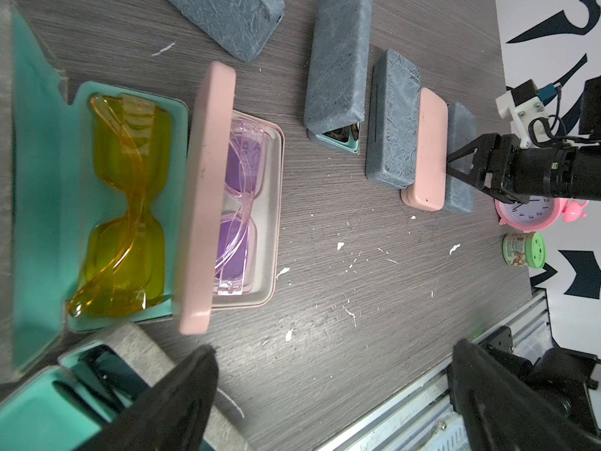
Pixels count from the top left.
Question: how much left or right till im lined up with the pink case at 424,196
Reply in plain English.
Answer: Roughly 0.128 metres right for the pink case at 424,196.

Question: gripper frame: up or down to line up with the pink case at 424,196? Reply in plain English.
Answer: In the tool frame, the vertical direction toward the pink case at 424,196 is down.

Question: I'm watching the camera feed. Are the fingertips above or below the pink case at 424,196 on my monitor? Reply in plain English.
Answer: In the image, the fingertips are below the pink case at 424,196.

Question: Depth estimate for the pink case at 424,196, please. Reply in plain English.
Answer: Somewhere near 0.346 metres.

